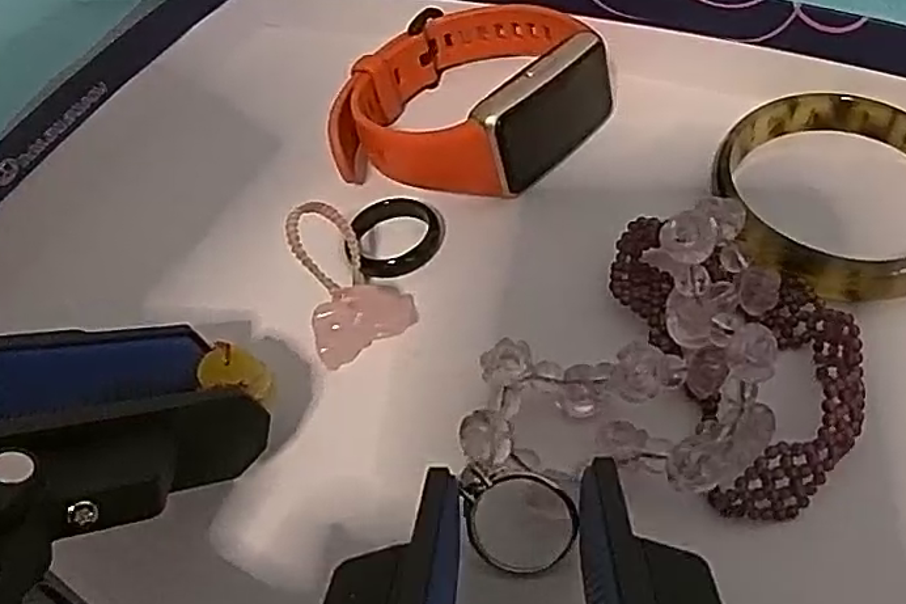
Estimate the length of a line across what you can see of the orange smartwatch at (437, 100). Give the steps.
True span ≈ 6.9 cm
Opposite edges: (335, 100), (612, 100)
Apparent span = 612 − 335 = 277 px
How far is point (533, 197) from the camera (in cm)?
18.6
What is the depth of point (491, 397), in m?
0.15
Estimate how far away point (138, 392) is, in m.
0.14
